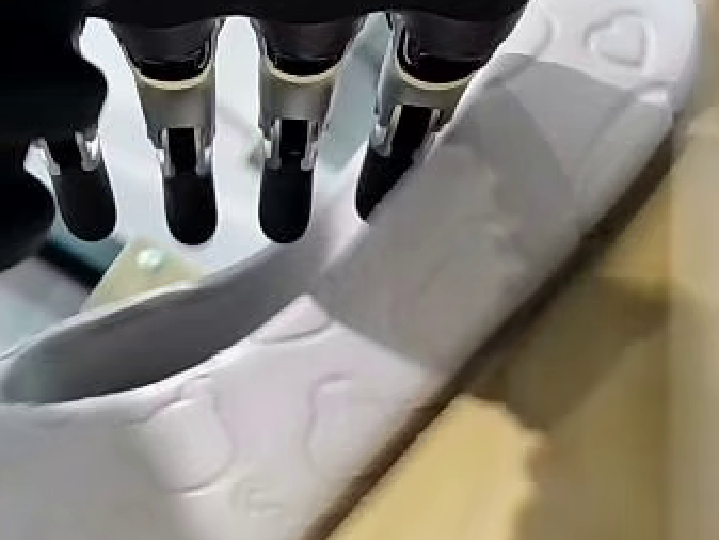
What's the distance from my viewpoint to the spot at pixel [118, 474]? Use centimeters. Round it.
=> approximately 12 cm
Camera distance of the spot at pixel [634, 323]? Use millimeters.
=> approximately 112 mm
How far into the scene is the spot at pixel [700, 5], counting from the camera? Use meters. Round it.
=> approximately 0.14 m
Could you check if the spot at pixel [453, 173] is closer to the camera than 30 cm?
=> yes
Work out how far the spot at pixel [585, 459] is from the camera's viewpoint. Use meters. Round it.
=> approximately 0.10 m
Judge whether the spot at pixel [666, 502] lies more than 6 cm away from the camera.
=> yes
